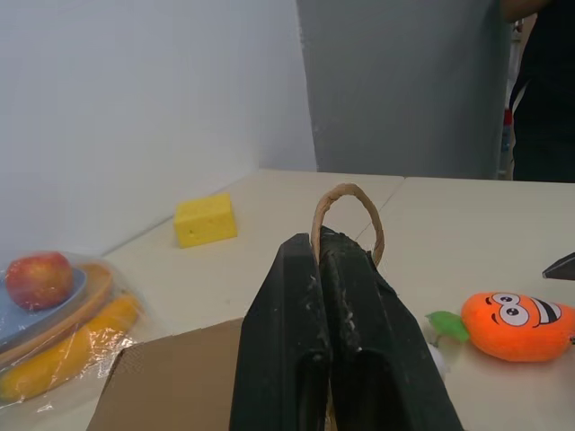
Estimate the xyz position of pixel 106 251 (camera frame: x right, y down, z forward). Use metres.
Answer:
(-0.340, 0.066, 0.682)

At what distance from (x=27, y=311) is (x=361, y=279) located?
48.4cm

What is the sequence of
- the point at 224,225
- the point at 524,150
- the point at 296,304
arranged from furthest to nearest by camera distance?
1. the point at 524,150
2. the point at 224,225
3. the point at 296,304

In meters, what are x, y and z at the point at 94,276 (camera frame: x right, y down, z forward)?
(-0.269, 0.083, 0.506)

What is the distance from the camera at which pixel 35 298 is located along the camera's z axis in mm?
441

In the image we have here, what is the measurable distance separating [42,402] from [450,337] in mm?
397

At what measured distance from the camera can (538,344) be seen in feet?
0.933

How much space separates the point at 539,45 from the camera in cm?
85.7

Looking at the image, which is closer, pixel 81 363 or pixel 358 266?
pixel 358 266

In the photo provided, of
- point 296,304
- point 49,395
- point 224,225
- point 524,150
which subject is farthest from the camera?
point 524,150

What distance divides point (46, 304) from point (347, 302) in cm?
49.9

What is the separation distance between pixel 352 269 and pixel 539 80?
105.1 cm

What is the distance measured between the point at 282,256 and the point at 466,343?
1.073 feet

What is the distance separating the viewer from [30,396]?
14.07 inches

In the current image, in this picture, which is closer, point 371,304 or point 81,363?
point 371,304

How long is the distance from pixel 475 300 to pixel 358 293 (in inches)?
12.24

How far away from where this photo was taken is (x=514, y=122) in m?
0.922

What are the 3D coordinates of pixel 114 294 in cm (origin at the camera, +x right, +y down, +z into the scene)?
(-22.3, 10.1, 46.9)

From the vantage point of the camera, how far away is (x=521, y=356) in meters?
0.291

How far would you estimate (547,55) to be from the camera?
0.847 m

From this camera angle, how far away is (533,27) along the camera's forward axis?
877 millimetres

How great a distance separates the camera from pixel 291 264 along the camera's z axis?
0.072 meters
